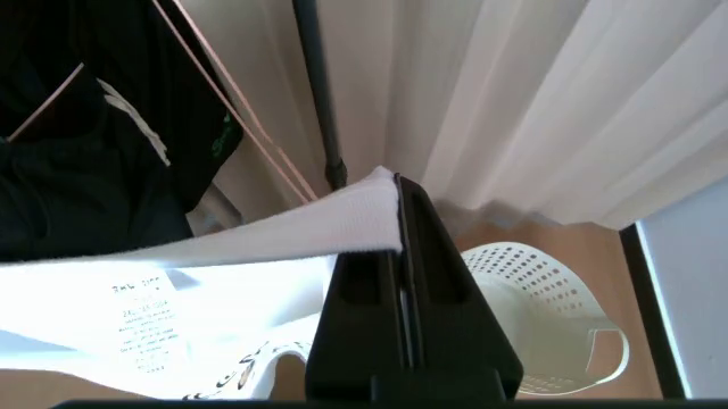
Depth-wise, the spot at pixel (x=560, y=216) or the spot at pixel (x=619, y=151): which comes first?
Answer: The spot at pixel (x=619, y=151)
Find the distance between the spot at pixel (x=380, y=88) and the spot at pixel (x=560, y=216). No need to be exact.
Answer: 91 cm
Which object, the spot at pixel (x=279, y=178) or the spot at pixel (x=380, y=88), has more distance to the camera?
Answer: The spot at pixel (x=279, y=178)
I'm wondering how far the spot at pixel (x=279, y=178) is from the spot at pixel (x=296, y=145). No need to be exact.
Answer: 13 cm
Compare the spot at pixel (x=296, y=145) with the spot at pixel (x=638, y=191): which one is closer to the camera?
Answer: The spot at pixel (x=296, y=145)
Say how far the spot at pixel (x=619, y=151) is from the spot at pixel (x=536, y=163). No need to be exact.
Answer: 18 cm
